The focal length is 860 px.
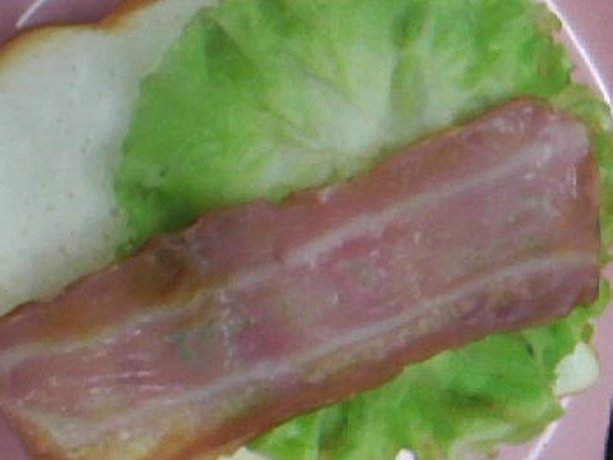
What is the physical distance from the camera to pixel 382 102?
185 mm

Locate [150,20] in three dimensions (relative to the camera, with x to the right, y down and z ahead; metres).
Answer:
(-0.031, -0.042, 0.170)

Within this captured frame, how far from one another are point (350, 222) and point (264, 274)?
2.2 cm

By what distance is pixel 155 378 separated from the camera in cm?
16.2

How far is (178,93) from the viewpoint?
0.169 m

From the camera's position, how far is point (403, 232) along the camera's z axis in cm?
18.0

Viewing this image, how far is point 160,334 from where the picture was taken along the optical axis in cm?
16.2

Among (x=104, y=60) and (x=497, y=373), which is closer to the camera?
(x=104, y=60)

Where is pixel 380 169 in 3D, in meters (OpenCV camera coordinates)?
(0.015, -0.013, 0.181)

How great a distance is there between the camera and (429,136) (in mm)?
186

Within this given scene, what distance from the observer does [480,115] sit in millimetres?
192

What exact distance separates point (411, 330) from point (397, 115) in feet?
0.151

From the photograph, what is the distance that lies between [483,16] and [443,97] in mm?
20

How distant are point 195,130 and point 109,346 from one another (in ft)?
0.148

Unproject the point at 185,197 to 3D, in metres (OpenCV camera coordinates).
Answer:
(-0.024, -0.006, 0.168)

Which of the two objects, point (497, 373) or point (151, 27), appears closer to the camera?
point (151, 27)

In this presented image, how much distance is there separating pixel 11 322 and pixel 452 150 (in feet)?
0.315

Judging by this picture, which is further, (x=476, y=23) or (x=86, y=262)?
(x=476, y=23)

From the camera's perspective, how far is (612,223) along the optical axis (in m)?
0.201

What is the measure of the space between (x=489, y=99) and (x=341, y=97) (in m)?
0.034

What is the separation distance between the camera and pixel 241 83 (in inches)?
6.81
